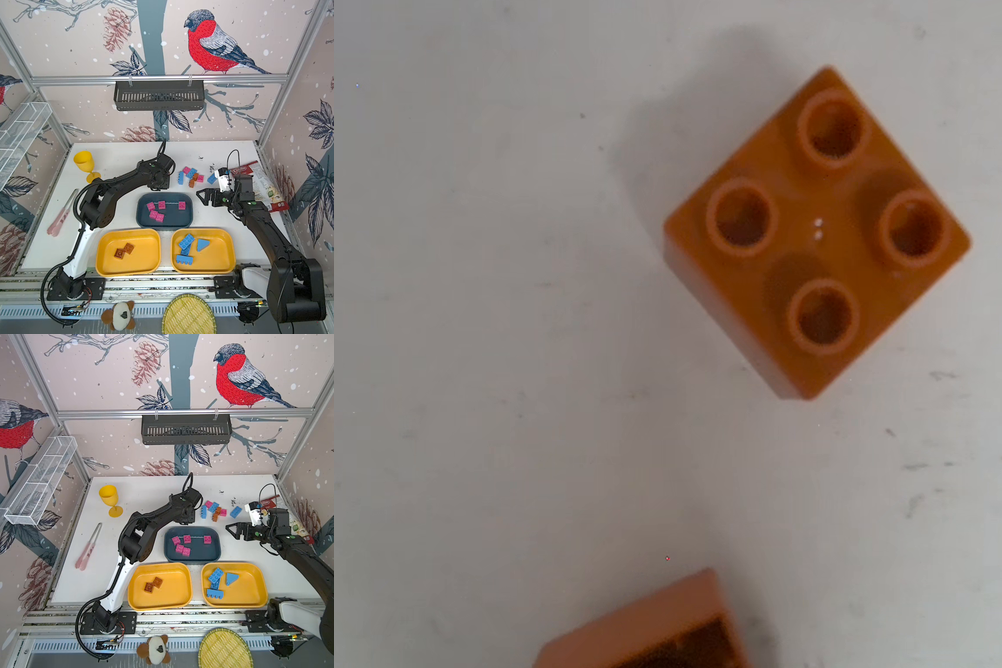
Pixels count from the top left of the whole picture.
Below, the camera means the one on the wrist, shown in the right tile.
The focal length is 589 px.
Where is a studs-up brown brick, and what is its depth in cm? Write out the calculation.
Location: (817, 231)
Edges: (733, 154), (892, 324)
Size in the image = sqrt((892 - 733)^2 + (324 - 154)^2) = 233 px
Actual size ≈ 3.2 cm
Distance from the camera = focal length * actual size / size in the image = 589 * 3.2 / 233 = 8.1 cm
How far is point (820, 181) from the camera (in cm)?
8.2
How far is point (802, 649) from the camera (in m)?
0.10
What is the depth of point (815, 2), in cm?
9.8
